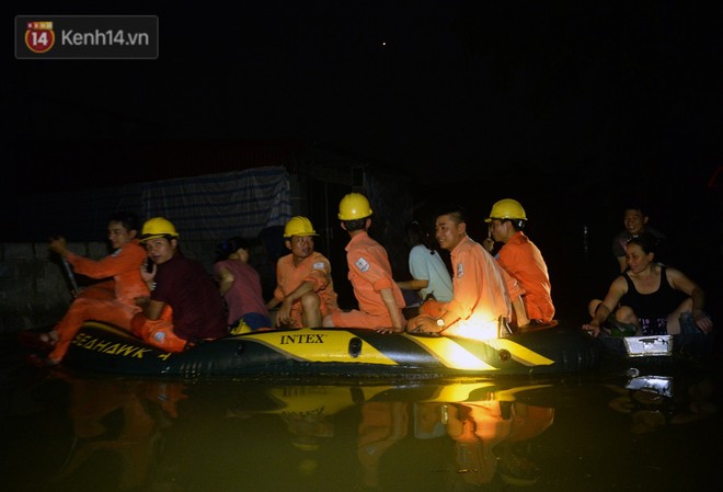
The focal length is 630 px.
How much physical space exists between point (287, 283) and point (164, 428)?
257 centimetres

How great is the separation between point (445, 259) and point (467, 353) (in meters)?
14.1

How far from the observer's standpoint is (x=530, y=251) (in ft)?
20.3

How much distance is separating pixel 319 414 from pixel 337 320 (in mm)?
1919

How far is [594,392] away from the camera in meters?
4.95

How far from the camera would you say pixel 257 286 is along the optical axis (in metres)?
6.58

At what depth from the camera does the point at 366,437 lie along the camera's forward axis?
156 inches

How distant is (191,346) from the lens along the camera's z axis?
5898mm

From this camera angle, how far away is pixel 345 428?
4156mm

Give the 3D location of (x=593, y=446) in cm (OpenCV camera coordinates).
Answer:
(136, 117, 372)

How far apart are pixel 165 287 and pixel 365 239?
183 centimetres

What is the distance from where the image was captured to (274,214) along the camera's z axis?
46.7 feet

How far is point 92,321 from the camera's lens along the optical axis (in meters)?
6.53

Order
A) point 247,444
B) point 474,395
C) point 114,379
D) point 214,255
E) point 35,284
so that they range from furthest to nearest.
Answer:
1. point 214,255
2. point 35,284
3. point 114,379
4. point 474,395
5. point 247,444

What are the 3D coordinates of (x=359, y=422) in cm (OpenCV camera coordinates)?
(-1, 120, 430)

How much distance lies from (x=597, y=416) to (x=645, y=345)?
6.03 ft

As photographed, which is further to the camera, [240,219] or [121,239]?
[240,219]

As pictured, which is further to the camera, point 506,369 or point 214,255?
point 214,255

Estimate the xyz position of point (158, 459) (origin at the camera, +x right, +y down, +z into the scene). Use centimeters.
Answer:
(-117, 123, 366)

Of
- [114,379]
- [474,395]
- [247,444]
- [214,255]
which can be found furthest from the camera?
[214,255]

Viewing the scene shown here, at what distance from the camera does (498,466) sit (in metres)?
3.40

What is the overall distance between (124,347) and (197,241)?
7496 millimetres

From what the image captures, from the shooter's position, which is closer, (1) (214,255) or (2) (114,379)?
(2) (114,379)
